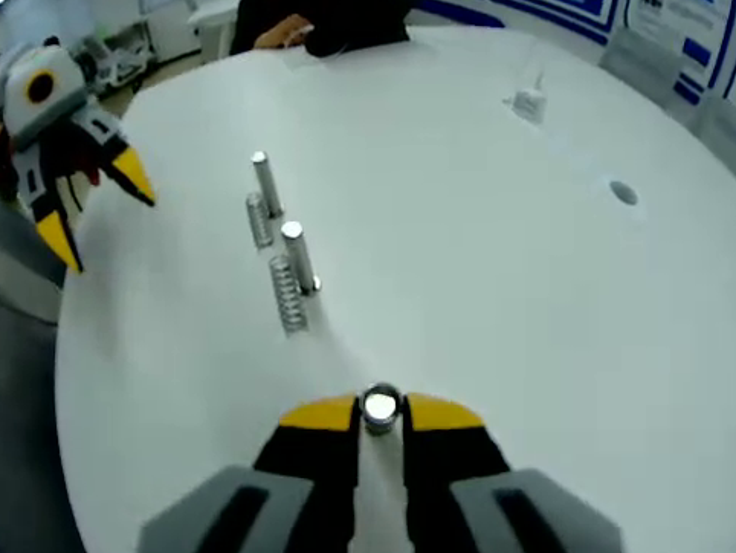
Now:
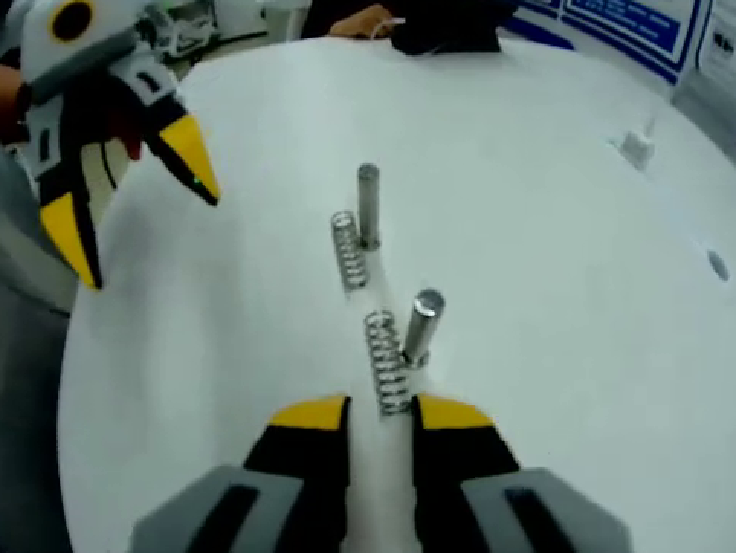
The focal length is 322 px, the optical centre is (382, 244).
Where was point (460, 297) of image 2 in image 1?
[346, 240]
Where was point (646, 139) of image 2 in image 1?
[537, 93]
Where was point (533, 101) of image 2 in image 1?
[432, 80]
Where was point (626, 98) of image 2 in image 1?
[537, 63]
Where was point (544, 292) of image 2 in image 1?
[420, 229]
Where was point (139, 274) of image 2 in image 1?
[110, 268]
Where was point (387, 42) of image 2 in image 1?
[301, 48]
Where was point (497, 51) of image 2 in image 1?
[405, 40]
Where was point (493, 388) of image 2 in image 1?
[375, 304]
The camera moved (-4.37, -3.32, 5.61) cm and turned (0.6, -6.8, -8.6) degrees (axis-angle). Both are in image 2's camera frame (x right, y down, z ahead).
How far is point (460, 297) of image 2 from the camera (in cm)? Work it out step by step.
Same point in image 1: (346, 240)
Lens distortion: small
Corrected for the turn = (346, 240) rotated by (-0.6, 6.8, 8.6) degrees = (385, 241)
Shift in x = 385 - 460 = -75 px
Pixels from centre = 385 - 382 = 3 px
Depth = (focal length * move right - pixels from centre * move ahead) / shift = (322 * (-4.37) - 3 * 5.61) / (-75) = (-1407.14 - 16.83) / (-75) = -1423.97 / (-75) = 19.0 cm
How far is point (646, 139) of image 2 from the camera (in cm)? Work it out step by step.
Same point in image 1: (537, 93)
Lens distortion: too large to triangulate
Estimated depth: about 26.6 cm
